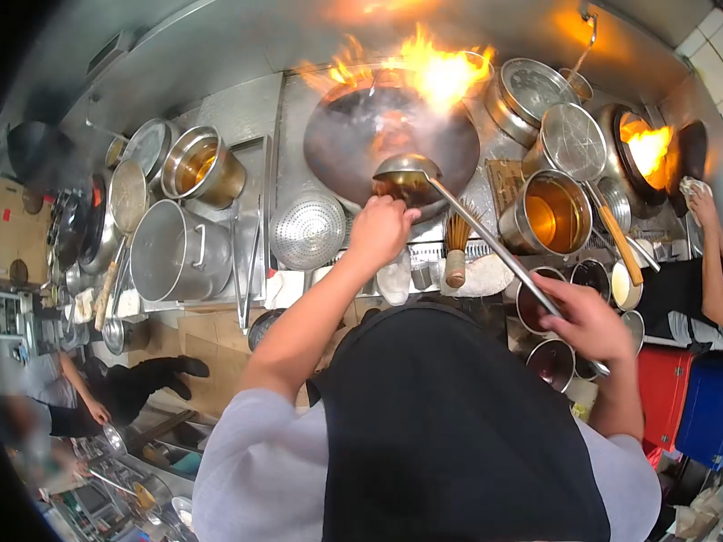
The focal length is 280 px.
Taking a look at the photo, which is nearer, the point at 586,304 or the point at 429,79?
the point at 586,304

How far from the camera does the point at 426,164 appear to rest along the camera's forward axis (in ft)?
1.760

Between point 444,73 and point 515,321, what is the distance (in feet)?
2.529

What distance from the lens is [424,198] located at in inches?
25.43

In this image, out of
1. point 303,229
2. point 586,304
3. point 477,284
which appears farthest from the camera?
point 303,229

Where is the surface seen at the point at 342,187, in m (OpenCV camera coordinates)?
(-0.048, -0.196, 0.636)

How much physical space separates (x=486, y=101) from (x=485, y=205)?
1.406ft

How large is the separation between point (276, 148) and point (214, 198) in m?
0.284

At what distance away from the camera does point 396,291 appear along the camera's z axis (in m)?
0.683

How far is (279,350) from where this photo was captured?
1.241ft

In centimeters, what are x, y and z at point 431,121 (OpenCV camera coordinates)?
(18.5, -41.3, 67.0)

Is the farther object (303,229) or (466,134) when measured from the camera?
(303,229)

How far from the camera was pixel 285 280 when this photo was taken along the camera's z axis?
0.765m

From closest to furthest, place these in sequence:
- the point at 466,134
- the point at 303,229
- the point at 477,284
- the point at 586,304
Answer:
the point at 586,304 → the point at 466,134 → the point at 477,284 → the point at 303,229

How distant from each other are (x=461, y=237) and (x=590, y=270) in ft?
1.477

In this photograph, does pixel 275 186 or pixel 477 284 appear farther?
pixel 275 186

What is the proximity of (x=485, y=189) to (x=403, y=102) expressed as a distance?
38.6 centimetres

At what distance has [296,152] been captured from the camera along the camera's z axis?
0.884m

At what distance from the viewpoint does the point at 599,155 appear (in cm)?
56.4

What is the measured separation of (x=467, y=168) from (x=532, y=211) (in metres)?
0.294

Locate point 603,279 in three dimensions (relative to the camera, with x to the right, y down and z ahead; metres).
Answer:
(0.734, 0.030, 0.613)

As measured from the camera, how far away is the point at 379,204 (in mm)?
478

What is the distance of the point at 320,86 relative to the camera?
699mm
